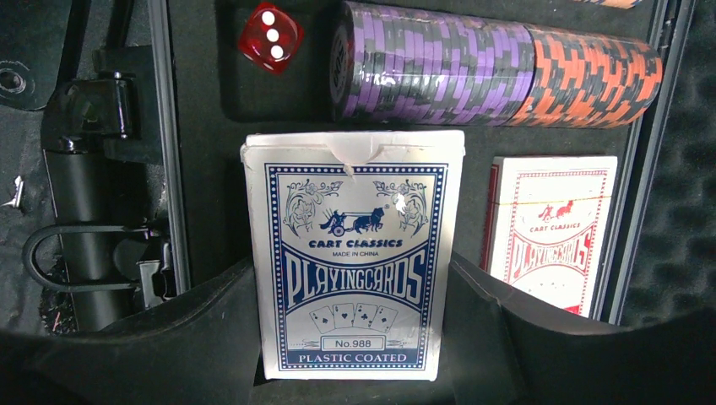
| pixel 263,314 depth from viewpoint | 12.2 centimeters |
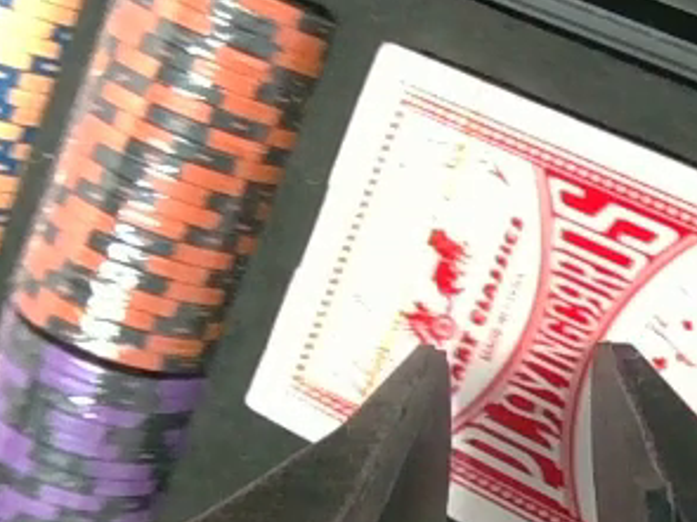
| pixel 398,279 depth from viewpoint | 16.4 centimeters |
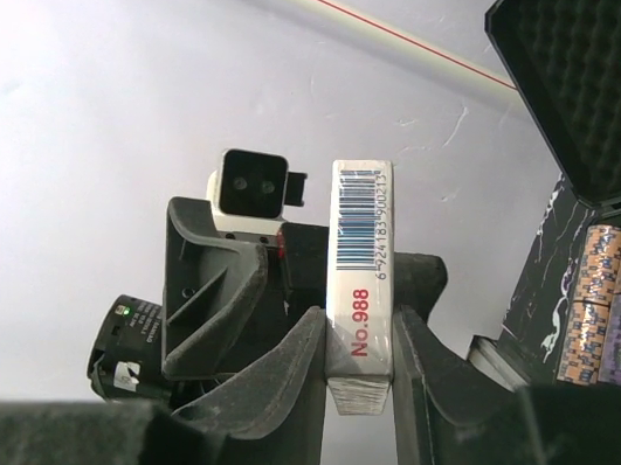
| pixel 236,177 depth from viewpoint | 32.8 centimeters |
